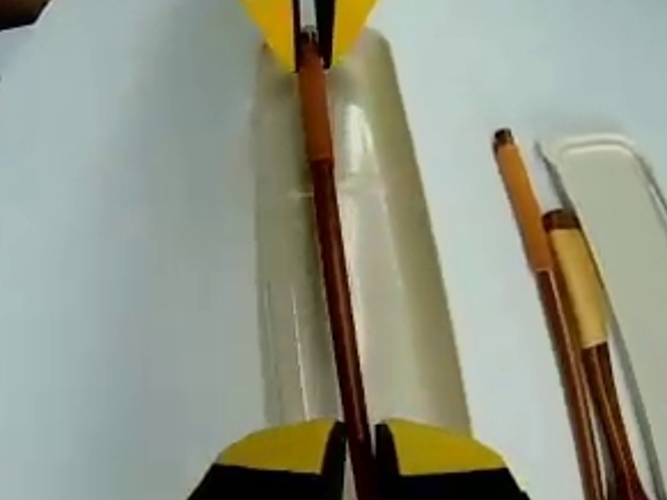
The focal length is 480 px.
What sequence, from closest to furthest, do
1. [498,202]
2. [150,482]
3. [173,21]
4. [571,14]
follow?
1. [150,482]
2. [498,202]
3. [173,21]
4. [571,14]

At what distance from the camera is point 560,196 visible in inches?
7.20

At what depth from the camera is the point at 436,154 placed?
0.185 m

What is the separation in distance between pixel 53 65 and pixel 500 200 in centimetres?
21.0

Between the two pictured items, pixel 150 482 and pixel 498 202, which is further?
pixel 498 202

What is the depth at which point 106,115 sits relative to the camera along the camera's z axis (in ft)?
0.594

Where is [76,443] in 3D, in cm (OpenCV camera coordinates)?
(-8.2, 6.3, 13.1)

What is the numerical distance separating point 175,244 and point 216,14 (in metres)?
0.121

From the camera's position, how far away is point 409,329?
0.513 ft

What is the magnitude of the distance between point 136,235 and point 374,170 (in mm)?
91

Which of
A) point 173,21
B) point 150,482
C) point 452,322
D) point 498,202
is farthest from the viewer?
point 173,21

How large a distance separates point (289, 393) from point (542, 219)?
113mm

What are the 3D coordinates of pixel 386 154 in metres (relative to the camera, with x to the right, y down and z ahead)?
(0.020, -0.037, 0.183)

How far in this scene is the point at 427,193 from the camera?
178 millimetres

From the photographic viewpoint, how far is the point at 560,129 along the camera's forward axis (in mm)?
198

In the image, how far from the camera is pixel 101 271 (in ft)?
0.508

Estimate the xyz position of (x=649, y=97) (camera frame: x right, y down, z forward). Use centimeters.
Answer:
(17.4, -8.1, 21.6)

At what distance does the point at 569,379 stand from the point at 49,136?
223mm

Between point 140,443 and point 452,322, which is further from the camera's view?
point 452,322

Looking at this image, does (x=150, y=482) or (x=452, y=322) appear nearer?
(x=150, y=482)

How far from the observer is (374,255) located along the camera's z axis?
0.166m

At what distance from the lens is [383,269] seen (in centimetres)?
16.4

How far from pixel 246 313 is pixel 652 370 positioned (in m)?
0.152
